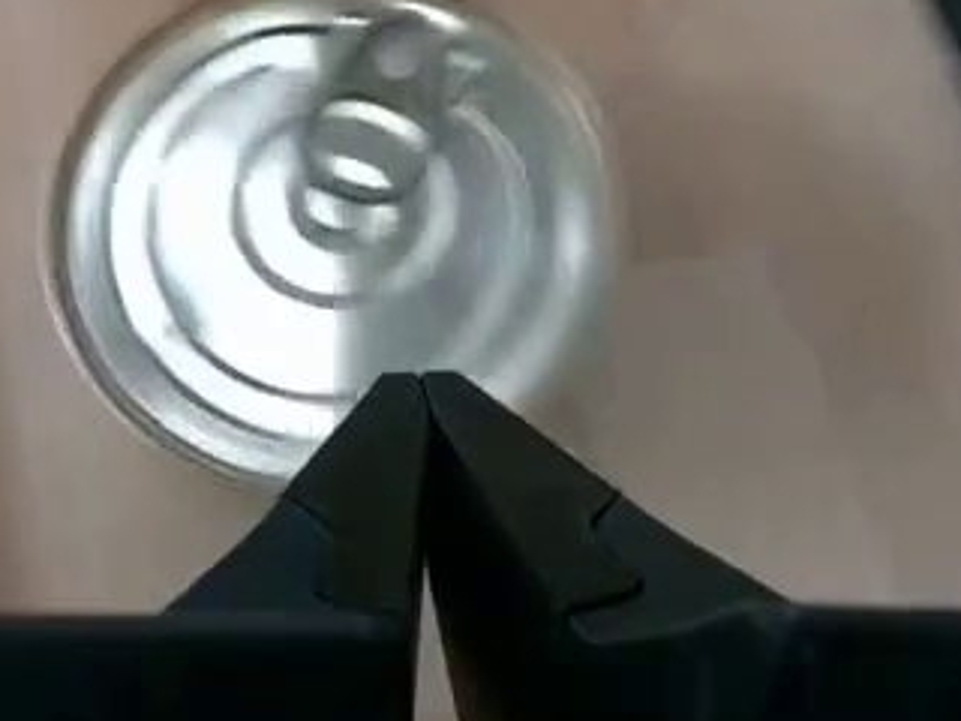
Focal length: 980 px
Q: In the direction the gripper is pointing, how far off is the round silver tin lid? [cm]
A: About 4.0 cm along the axis.
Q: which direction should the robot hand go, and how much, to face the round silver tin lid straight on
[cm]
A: Move 1.1 cm to the left and 1.6 cm up.
